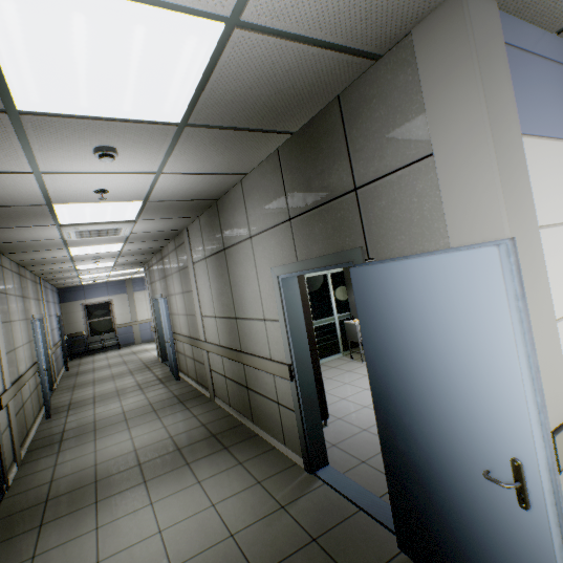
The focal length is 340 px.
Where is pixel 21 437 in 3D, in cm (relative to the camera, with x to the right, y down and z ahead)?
(-413, 247, 533)

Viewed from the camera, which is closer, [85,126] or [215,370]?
[85,126]

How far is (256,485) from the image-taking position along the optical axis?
3.51 meters

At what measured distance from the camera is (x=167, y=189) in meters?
3.81

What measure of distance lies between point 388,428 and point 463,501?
1.86ft

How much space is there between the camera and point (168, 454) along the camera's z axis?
452cm

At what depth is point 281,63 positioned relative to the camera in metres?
1.91

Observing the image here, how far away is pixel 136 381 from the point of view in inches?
352

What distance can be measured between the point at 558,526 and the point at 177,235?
6718mm

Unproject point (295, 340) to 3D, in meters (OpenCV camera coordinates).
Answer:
(0.14, 0.61, 3.54)

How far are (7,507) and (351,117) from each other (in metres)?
5.42

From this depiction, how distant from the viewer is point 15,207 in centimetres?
352

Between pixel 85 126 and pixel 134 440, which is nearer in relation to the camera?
pixel 85 126

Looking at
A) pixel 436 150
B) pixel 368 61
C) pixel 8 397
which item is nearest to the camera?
pixel 436 150

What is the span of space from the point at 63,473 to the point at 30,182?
3.79 meters

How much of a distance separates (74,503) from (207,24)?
4.67 m

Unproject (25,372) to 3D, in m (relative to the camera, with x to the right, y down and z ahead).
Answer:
(-4.65, 1.65, 6.06)

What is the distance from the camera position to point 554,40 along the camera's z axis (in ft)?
6.86

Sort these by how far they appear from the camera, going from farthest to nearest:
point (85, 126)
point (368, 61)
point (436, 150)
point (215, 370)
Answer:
point (215, 370), point (85, 126), point (368, 61), point (436, 150)

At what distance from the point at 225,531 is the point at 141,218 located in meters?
4.02

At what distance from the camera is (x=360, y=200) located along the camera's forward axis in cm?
239

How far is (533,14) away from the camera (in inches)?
73.5

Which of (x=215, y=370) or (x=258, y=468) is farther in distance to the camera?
(x=215, y=370)
